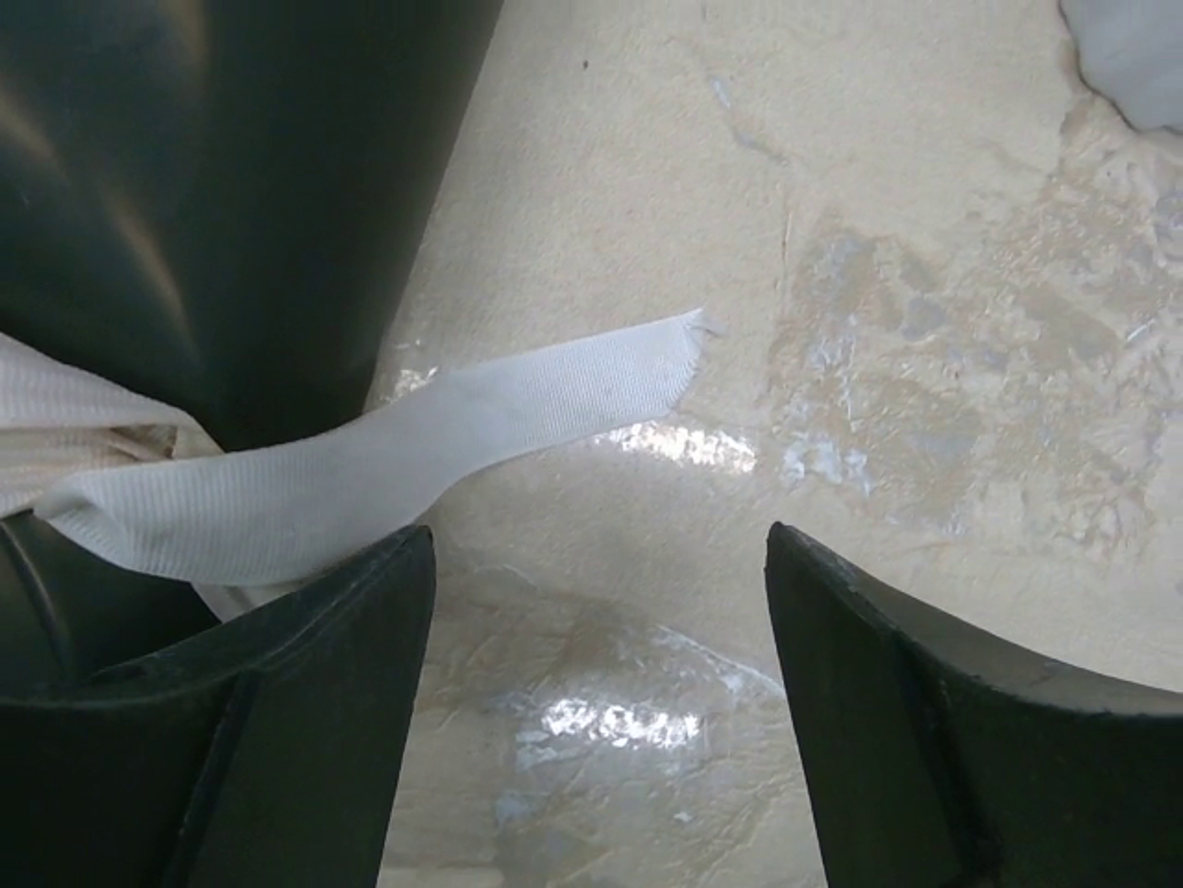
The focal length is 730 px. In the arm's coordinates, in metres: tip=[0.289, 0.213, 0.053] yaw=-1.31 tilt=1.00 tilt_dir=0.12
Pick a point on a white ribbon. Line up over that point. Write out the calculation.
White ribbon: at (121, 470)
Going straight down, the gripper lands at: (567, 541)
Gap right in the picture ≈ -0.084 m
Gap up in the picture ≈ 0.011 m
Picture right, in the arm's axes = (cos(yaw), sin(yaw)) = (cos(-1.31), sin(-1.31)) = (0.258, -0.966)
Picture up, in the arm's axes = (-sin(yaw), cos(yaw)) = (0.966, 0.258)
Move = gap right × picture right + gap up × picture up = -0.084 × (0.258, -0.966) + 0.011 × (0.966, 0.258) = (-0.011, 0.084) m
Goal = tip + move = (0.289, 0.213) + (-0.011, 0.084) = (0.278, 0.297) m
Distance to move = √((-0.011)² + 0.084²) = 0.085 m
Lined up already (within 0.02 m)? 0.085 ≥ 0.02, so no
